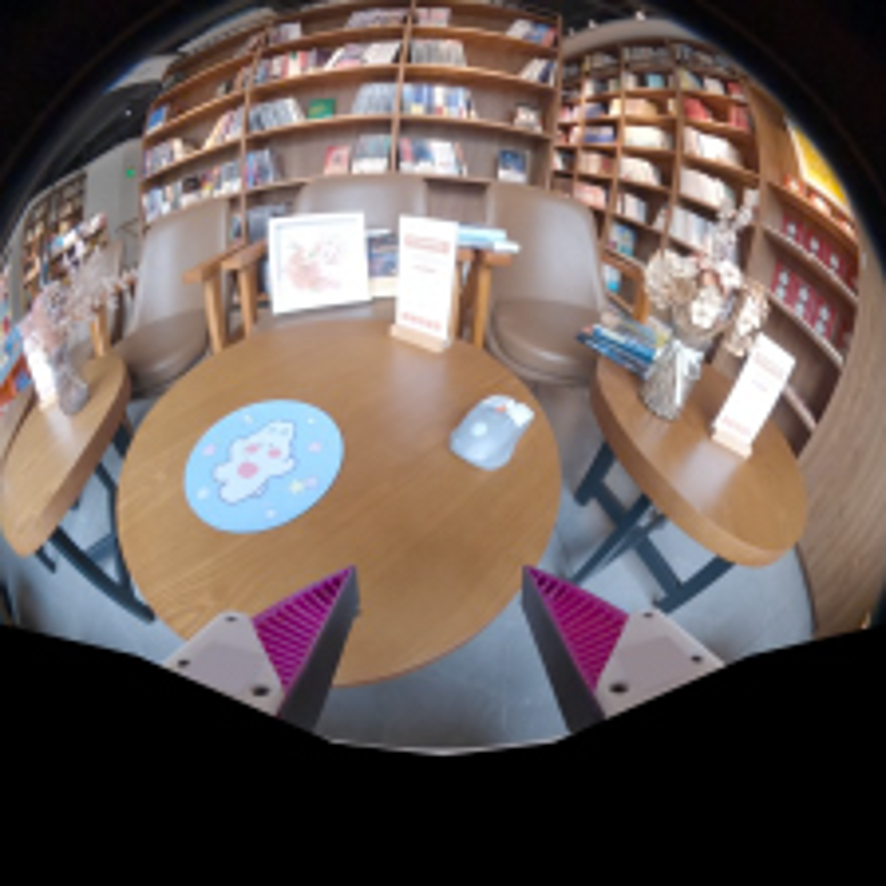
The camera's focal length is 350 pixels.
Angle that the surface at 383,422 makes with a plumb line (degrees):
90°
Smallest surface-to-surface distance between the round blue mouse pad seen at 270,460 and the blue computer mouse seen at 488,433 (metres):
0.12 m
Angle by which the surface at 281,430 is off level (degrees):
1°
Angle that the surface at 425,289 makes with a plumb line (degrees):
1°
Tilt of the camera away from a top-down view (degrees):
46°
